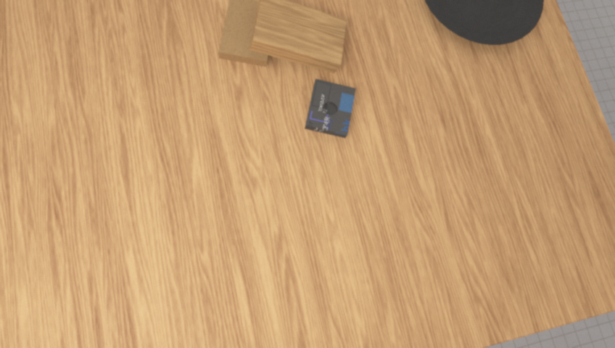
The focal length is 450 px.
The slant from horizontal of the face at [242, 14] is 0°.
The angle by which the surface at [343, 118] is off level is 0°.
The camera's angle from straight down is 17°.
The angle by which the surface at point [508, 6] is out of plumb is 89°.
